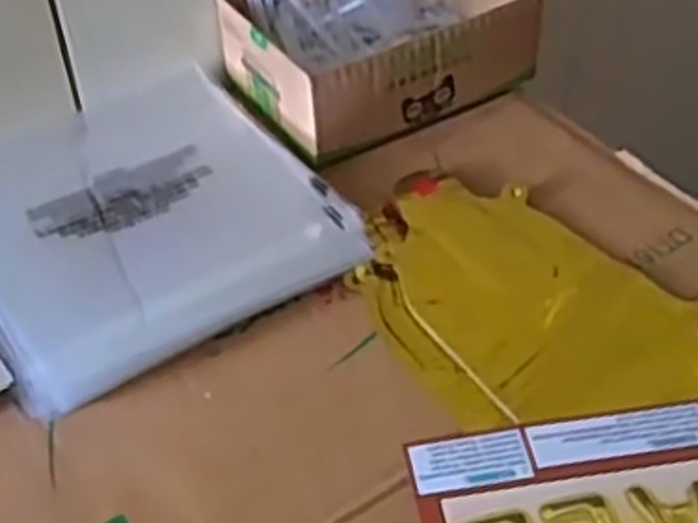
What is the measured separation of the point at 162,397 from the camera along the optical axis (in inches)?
21.96

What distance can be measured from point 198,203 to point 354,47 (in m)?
0.180

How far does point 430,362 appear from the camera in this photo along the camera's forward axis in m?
0.569

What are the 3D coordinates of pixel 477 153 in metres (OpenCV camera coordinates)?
(0.084, -0.071, 0.694)

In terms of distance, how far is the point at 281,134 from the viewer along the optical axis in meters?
0.697

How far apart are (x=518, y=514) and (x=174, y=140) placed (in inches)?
13.43

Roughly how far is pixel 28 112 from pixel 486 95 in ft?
1.023

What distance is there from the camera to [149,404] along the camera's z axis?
55.4cm

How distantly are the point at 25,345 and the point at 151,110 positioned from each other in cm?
21.6

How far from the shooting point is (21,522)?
0.505 metres

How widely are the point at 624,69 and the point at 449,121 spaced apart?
3.463 ft

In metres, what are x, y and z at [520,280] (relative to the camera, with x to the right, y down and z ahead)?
(0.097, 0.011, 0.600)

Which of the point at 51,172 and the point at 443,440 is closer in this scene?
the point at 443,440

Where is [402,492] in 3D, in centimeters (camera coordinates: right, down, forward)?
(2.6, 11.3, 50.9)

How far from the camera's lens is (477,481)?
512mm

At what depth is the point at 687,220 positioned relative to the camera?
2.121 feet

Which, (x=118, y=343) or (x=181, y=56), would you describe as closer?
(x=118, y=343)

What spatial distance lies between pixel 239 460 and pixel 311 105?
0.237 metres

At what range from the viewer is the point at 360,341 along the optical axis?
0.582 m

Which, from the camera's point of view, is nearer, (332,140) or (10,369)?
(10,369)

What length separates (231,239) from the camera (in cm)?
62.4
